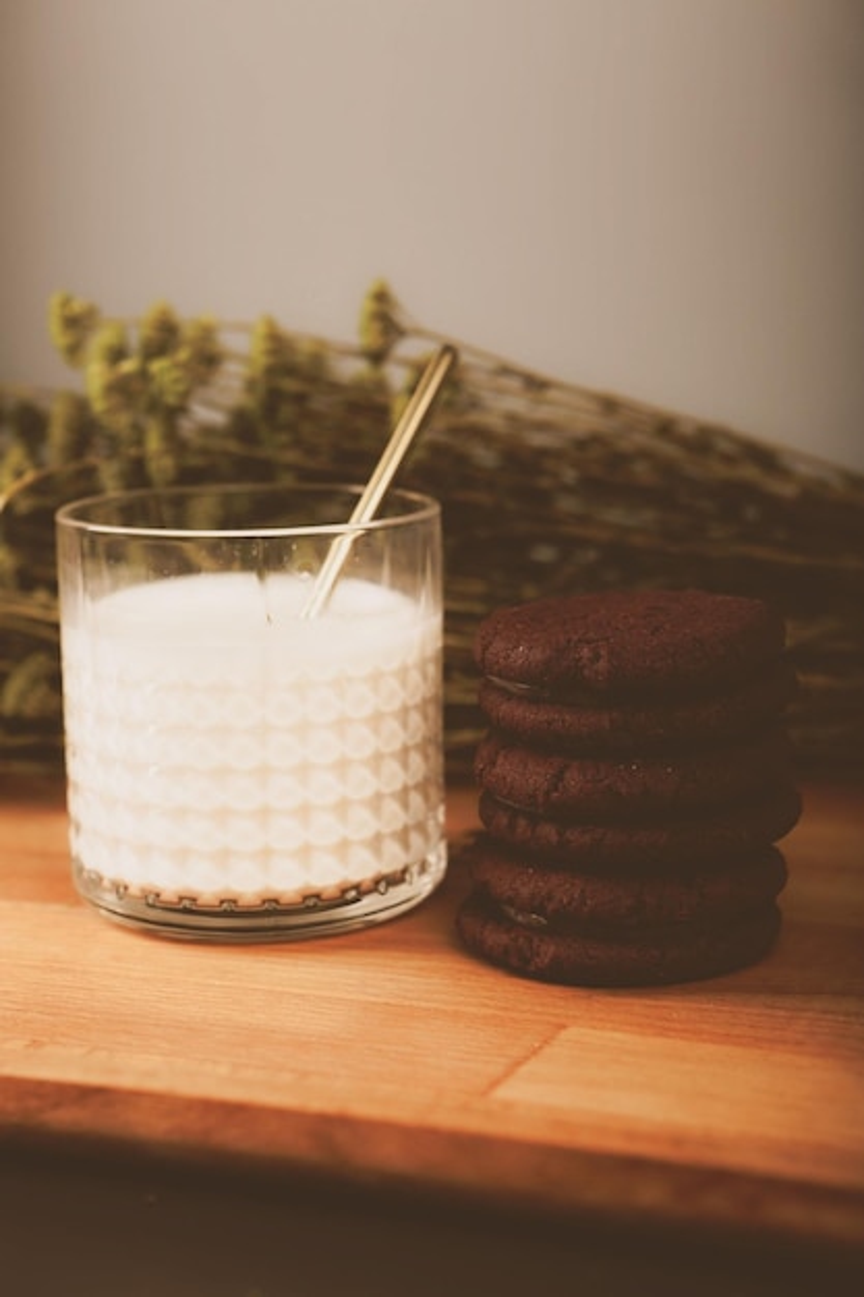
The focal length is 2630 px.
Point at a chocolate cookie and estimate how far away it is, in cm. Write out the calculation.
Pixel: (649, 833)
Edge pixels: (492, 833), (794, 825)
Size in pixels = sqrt((794 - 492)**2 + (833 - 825)**2) = 302 px
Actual size ~ 6.2 cm
Depth = focal length * actual size / size in pixels = 2630 * 6.2 / 302 = 54.0 cm
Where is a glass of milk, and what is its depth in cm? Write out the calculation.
Pixel: (253, 707)
Edge pixels: (233, 487), (270, 939)
Size in pixels = sqrt((270 - 233)**2 + (939 - 487)**2) = 454 px
Actual size ~ 9.9 cm
Depth = focal length * actual size / size in pixels = 2630 * 9.9 / 454 = 57.4 cm
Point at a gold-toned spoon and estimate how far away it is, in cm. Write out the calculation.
Pixel: (382, 475)
Edge pixels: (305, 616), (450, 347)
Size in pixels = sqrt((450 - 305)**2 + (616 - 347)**2) = 306 px
Actual size ~ 6.9 cm
Depth = focal length * actual size / size in pixels = 2630 * 6.9 / 306 = 59.3 cm
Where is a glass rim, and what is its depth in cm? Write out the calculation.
Pixel: (249, 533)
Edge pixels: (54, 516), (440, 508)
Size in pixels = sqrt((440 - 54)**2 + (516 - 508)**2) = 386 px
Actual size ~ 8.9 cm
Depth = focal length * actual size / size in pixels = 2630 * 8.9 / 386 = 60.6 cm
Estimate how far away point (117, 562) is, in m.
0.575
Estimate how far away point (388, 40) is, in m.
0.690
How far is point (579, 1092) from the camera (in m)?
0.497
